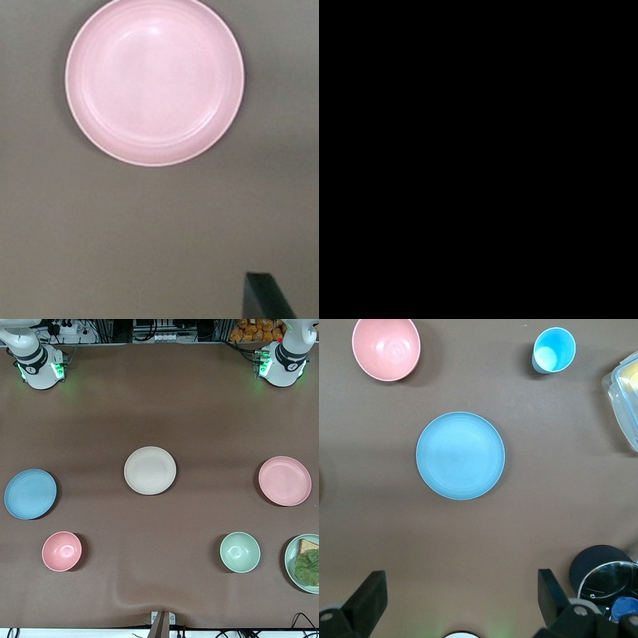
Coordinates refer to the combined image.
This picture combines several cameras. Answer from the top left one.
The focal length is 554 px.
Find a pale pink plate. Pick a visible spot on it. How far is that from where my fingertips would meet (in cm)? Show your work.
Where the fingertips would meet: pixel (82, 303), depth ~ 16.4 cm
Pale pink plate: pixel (154, 79), depth ~ 63.5 cm
Forward = object depth - fingertip depth = 63.5 - 16.4 = 47.1 cm
Right of the fingertips ~ 5.3 cm
Down from the fingertips ~ -8.0 cm
Straight-line distance = sqrt(forward**2 + right**2 + down**2) = sqrt(47.1**2 + 5.3**2 + (-8.0)**2) = 48.1 cm
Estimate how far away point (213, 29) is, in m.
0.615
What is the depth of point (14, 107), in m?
0.646
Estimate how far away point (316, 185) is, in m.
0.657
